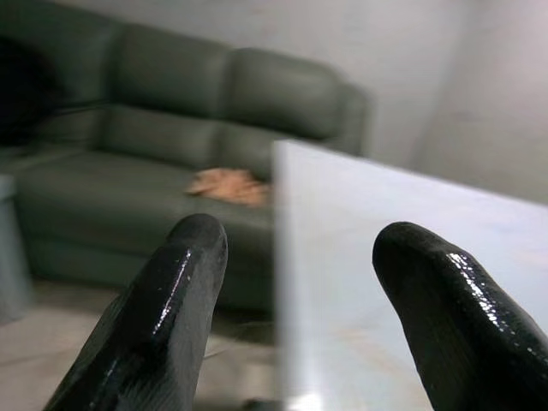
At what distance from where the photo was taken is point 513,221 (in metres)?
0.72

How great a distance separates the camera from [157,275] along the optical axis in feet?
0.22

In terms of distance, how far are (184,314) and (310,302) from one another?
0.24 m

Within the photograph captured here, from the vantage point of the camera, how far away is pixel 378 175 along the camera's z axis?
2.530ft

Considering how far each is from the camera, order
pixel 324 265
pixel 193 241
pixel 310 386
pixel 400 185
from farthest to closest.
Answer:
pixel 400 185 → pixel 324 265 → pixel 310 386 → pixel 193 241

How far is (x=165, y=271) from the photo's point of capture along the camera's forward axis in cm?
6.8

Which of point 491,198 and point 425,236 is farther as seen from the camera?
point 491,198

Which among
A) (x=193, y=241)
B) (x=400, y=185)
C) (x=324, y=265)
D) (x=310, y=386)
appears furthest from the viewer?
(x=400, y=185)

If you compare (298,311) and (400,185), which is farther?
(400,185)

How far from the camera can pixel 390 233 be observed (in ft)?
0.32

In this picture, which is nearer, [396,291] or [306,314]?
[396,291]

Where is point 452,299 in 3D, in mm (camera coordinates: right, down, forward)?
(34, 18, 67)

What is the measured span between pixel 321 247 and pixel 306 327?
14.1cm

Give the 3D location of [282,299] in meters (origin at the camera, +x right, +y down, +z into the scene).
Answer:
(0.004, 0.078, 0.291)

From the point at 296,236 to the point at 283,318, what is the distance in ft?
0.47

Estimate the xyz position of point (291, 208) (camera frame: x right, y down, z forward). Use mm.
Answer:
(20, 5, 479)

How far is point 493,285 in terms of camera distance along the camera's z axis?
0.07 m

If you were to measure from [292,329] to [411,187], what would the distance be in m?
0.59

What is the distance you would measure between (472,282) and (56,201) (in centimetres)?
110.1

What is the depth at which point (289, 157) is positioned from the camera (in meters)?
0.72

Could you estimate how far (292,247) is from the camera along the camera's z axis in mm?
374

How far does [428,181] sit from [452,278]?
79.8cm

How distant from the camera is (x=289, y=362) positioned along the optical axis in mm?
226
